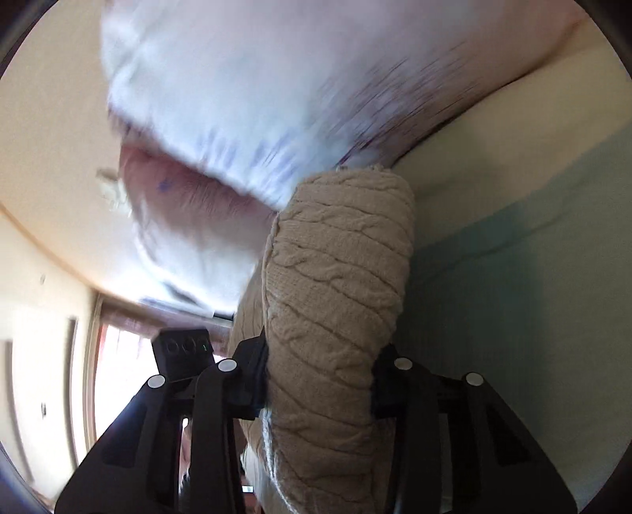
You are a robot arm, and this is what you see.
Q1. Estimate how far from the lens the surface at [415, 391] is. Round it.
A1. The depth of the surface at [415, 391] is 7 centimeters.

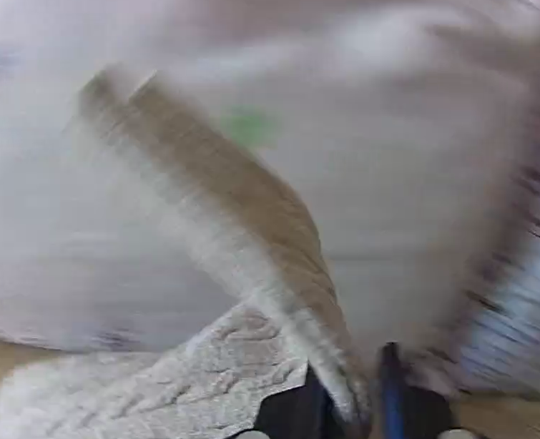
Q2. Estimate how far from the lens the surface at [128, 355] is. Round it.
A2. The depth of the surface at [128, 355] is 29 centimeters.

